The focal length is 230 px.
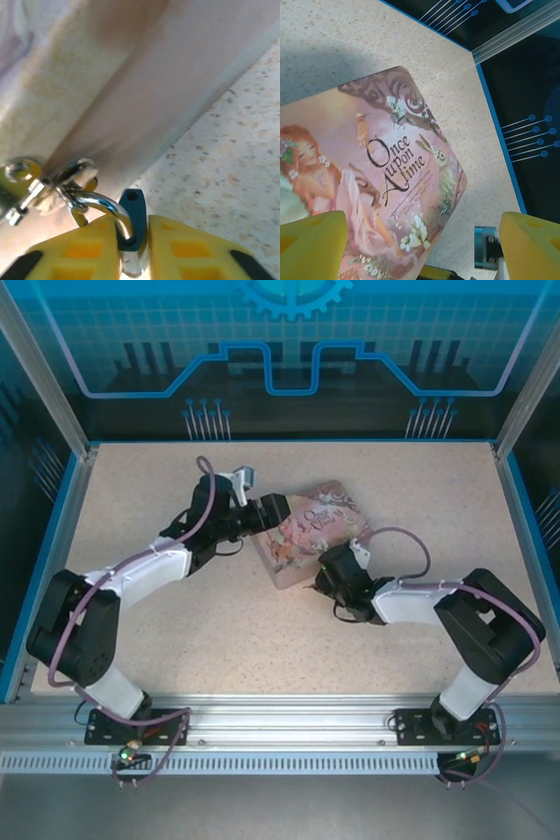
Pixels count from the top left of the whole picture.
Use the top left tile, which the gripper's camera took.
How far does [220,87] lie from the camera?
101 millimetres

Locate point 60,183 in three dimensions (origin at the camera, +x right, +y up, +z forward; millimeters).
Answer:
(-25, -14, 71)

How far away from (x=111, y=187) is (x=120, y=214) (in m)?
0.034

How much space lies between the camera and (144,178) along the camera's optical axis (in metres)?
0.117

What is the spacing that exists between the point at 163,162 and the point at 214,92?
0.132 feet

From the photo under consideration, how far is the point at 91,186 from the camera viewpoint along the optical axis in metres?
0.085

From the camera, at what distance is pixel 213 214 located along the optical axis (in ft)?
0.328

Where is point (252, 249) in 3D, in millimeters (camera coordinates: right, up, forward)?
(45, -44, 92)

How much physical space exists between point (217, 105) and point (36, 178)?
0.269 feet

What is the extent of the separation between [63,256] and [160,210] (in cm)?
5.7

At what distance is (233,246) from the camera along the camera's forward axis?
0.219 feet

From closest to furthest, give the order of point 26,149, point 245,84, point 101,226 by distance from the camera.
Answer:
point 26,149
point 101,226
point 245,84

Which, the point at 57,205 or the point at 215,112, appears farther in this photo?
the point at 215,112

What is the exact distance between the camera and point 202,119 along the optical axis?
10.8 centimetres

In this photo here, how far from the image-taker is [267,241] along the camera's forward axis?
0.295ft

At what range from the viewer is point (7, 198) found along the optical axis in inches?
2.35

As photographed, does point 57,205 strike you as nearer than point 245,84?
Yes

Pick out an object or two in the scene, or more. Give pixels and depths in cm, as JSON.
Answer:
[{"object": "key", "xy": [132, 205], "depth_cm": 8.7}]
